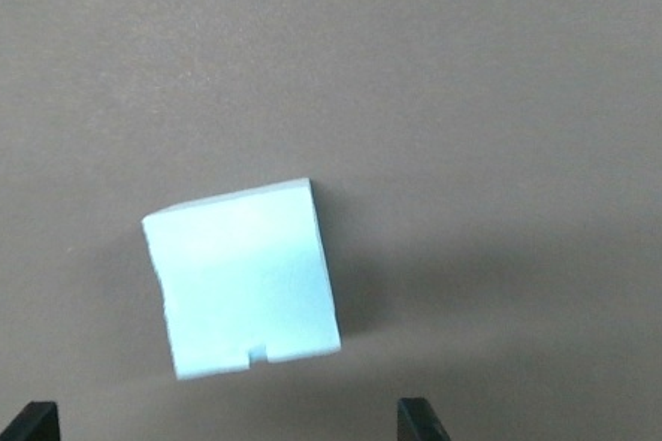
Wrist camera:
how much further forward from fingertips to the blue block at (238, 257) 3.8 centimeters.
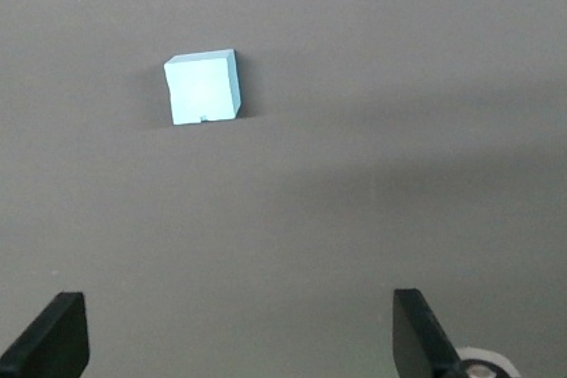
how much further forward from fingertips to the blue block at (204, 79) 33.6 centimeters.
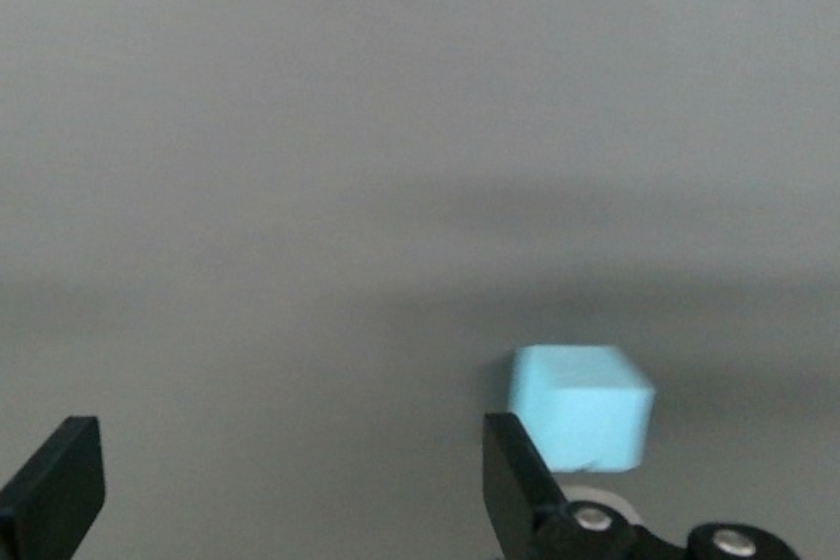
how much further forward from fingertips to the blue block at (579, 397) 23.5 centimeters.
